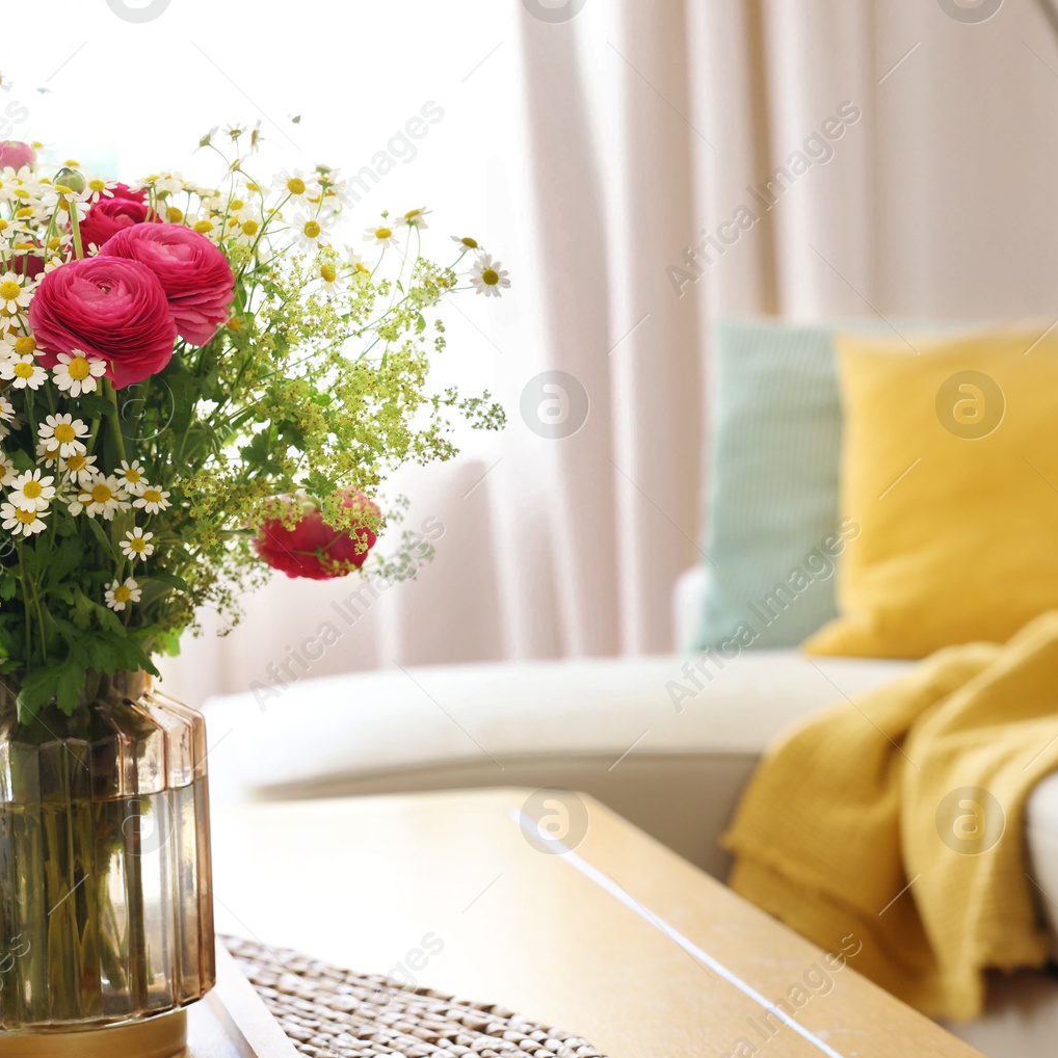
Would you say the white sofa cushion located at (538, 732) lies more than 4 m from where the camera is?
no

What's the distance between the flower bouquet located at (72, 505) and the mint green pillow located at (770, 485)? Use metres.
The 3D distance between the flower bouquet located at (72, 505) and the mint green pillow located at (770, 485) comes to 1.69 m.

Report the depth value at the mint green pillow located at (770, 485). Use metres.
The camera depth at the mint green pillow located at (770, 485) is 2.67 m.

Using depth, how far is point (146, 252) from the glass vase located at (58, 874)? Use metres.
Measured in 3D, the distance from point (146, 252) to the glass vase located at (58, 874) is 0.28 m.

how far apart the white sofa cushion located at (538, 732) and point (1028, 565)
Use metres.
From the white sofa cushion located at (538, 732) to point (1028, 565) it is 0.55 m.

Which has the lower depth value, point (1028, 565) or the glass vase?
Of point (1028, 565) and the glass vase, the camera is closer to the glass vase.

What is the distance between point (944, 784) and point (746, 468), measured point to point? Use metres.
The segment joining point (944, 784) and point (746, 468) has a length of 0.78 m.

